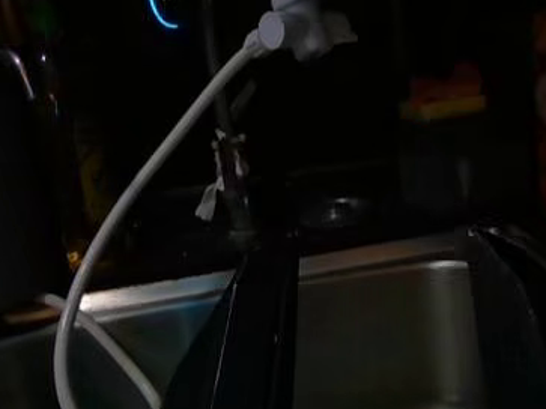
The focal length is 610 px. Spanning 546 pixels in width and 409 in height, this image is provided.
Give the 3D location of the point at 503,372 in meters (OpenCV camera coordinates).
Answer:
(0.033, 0.024, 0.087)

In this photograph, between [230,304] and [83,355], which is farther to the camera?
[83,355]

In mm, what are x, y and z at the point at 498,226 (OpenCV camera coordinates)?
(231, 23, 608)

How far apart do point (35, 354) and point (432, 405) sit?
39.1 centimetres

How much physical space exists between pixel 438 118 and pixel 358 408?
31.1cm

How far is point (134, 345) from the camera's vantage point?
630 millimetres

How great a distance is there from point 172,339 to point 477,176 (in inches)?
13.99

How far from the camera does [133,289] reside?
0.64 m

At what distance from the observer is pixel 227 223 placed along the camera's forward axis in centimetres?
67.2

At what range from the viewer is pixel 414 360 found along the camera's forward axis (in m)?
0.62

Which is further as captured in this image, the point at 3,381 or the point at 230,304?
the point at 3,381

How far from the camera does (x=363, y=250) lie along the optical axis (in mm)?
634

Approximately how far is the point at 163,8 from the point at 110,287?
0.992 feet

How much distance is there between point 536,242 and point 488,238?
0.49m

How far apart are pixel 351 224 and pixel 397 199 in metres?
0.07

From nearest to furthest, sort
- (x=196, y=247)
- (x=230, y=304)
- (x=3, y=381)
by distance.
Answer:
(x=230, y=304) < (x=3, y=381) < (x=196, y=247)

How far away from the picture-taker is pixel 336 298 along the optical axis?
616 mm

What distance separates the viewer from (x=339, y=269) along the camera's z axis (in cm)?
62.0

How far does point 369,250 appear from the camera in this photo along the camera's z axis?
633 mm

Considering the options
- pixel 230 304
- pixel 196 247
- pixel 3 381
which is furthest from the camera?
pixel 196 247

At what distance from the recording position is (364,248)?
2.084 feet

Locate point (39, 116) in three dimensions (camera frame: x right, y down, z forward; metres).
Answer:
(-0.224, -0.086, 0.613)

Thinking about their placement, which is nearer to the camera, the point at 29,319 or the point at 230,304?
the point at 230,304
